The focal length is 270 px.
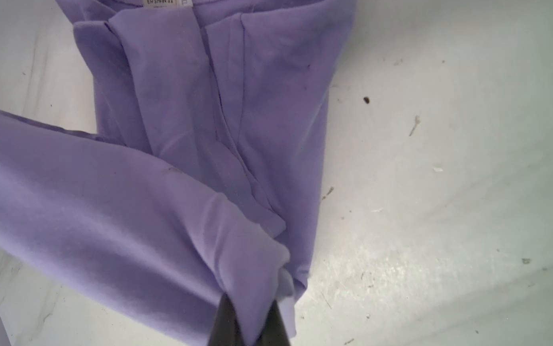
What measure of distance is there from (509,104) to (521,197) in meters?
0.048

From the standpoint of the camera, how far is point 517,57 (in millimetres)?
147

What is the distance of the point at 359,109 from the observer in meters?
0.178

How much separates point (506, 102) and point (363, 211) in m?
0.094

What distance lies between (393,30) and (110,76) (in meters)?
0.196

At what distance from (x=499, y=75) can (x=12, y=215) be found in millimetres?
256

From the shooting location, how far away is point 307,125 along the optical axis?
0.591ft

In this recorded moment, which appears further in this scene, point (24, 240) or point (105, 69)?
point (105, 69)

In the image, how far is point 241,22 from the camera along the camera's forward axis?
0.559ft

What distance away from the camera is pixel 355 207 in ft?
0.642

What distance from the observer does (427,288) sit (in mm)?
193

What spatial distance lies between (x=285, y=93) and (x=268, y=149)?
3.7 centimetres

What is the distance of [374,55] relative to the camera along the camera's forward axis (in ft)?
0.547

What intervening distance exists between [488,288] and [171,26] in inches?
10.02

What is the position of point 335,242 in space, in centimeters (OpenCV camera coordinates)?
(4.2, 4.7, 20.8)

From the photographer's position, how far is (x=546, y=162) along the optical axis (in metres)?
0.155

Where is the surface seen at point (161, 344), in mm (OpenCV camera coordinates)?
(-142, 193, 324)

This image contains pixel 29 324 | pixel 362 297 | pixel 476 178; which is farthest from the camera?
pixel 29 324

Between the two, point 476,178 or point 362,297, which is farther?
point 362,297

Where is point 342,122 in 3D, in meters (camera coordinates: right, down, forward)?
(0.043, -0.032, 0.183)

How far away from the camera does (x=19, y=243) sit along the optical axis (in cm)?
12.0

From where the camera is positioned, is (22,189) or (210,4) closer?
(22,189)

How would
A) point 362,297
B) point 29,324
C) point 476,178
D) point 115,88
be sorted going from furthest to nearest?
point 29,324, point 362,297, point 115,88, point 476,178
